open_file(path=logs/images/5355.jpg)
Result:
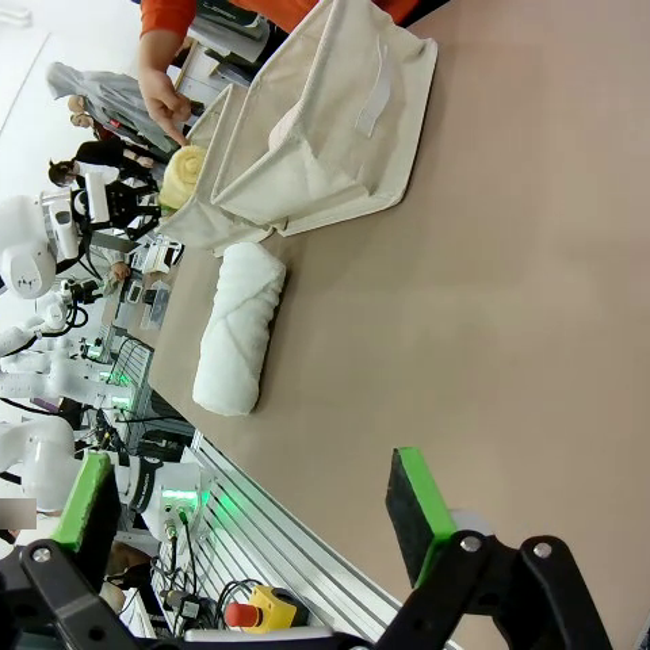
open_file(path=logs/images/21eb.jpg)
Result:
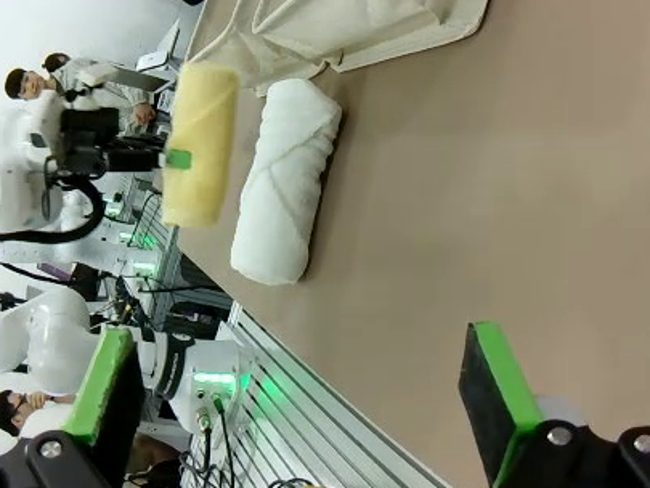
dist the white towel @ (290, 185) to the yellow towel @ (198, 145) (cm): 19.1
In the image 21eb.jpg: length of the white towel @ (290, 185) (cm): 21.7
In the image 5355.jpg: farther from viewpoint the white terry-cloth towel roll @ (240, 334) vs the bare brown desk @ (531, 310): white terry-cloth towel roll
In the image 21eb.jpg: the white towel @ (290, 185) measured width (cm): 8.0
